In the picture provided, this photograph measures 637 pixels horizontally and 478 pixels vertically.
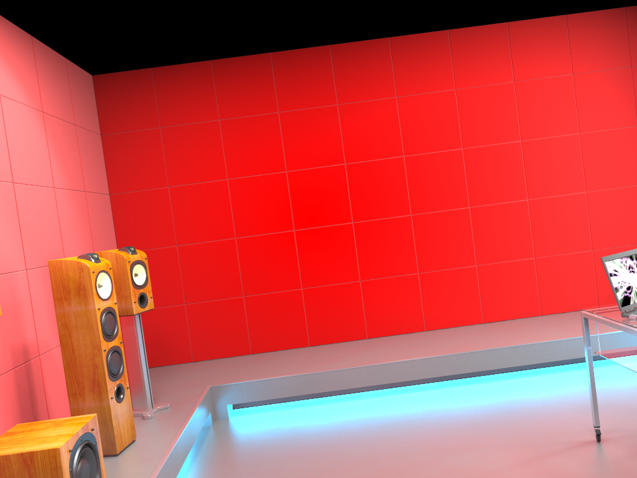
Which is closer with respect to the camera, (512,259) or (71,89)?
(71,89)

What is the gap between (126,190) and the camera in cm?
463

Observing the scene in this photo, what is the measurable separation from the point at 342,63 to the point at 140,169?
6.28ft

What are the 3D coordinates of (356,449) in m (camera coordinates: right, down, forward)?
(0.21, 1.19, 3.13)

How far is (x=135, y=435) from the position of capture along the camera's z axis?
3024 mm

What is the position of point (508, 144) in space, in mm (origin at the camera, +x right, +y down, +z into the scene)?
(1606, -797, 4663)

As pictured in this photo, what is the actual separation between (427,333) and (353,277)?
30.6 inches

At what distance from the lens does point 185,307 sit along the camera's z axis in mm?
4676

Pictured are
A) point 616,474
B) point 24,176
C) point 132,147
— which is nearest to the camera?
point 616,474

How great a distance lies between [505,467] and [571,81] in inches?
132

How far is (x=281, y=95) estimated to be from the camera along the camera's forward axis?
4.62 meters

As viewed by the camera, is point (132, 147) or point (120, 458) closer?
point (120, 458)

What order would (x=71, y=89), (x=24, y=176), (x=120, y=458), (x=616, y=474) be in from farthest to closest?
(x=71, y=89), (x=24, y=176), (x=120, y=458), (x=616, y=474)

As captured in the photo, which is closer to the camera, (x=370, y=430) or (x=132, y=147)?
(x=370, y=430)

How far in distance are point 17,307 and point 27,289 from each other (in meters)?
0.16

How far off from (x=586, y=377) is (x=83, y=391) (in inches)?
126

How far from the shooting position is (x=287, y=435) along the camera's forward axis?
3457 millimetres

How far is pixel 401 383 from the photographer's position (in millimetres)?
4117

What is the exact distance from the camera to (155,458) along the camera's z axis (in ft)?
8.99

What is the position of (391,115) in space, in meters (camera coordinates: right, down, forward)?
(0.62, -1.04, 4.64)

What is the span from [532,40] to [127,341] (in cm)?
396

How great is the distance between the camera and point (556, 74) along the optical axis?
15.3 feet

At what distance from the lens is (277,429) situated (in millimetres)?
3584
